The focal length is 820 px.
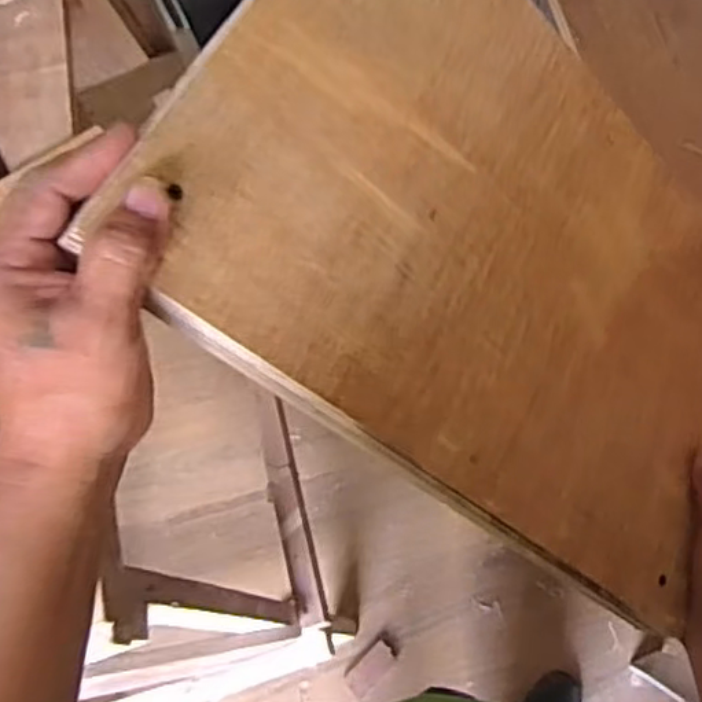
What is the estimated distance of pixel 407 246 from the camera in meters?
0.44

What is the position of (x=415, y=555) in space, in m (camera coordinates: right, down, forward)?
(0.124, 0.356, 1.458)

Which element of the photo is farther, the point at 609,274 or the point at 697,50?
the point at 697,50

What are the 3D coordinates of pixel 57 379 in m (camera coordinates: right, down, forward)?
(-0.110, 0.010, 0.352)

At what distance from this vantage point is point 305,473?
1616mm

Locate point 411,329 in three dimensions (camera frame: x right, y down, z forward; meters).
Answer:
(0.035, -0.012, 0.443)

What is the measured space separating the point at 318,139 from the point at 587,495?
10.64 inches

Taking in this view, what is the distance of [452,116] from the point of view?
46.7 cm

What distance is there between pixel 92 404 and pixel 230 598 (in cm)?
66.6

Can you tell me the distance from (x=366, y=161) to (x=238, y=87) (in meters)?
0.07

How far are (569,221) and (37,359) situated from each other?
12.60 inches

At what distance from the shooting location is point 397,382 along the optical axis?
1.427 feet

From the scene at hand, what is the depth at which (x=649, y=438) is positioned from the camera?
1.754 feet

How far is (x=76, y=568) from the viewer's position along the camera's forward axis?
1.284 feet

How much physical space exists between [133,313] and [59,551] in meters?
0.11

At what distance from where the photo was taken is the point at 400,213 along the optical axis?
0.44 meters

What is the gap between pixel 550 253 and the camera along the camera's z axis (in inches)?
19.79

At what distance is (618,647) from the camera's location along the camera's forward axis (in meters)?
1.34

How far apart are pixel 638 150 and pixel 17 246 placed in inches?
15.59
